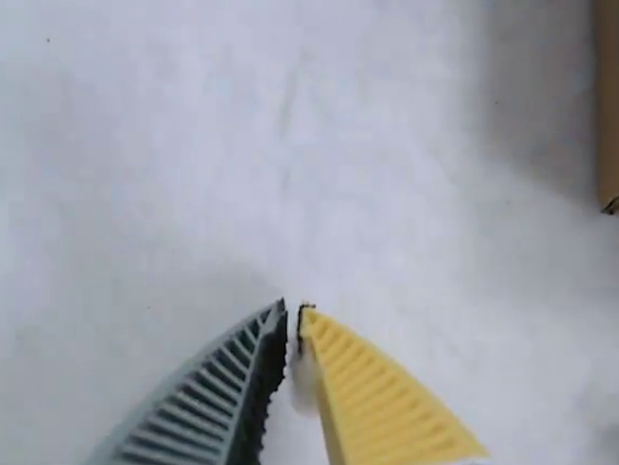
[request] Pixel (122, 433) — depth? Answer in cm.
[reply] About 8.4 centimetres.
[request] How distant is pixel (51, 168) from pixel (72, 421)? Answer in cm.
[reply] About 8.1 centimetres.
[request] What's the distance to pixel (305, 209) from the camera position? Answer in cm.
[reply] About 15.4 centimetres.
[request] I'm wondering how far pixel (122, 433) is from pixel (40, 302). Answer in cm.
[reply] About 9.2 centimetres.
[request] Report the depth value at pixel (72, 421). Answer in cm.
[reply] About 15.0 centimetres.
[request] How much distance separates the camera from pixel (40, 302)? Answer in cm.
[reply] About 15.8 centimetres.
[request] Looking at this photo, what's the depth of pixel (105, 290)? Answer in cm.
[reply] About 15.6 centimetres.
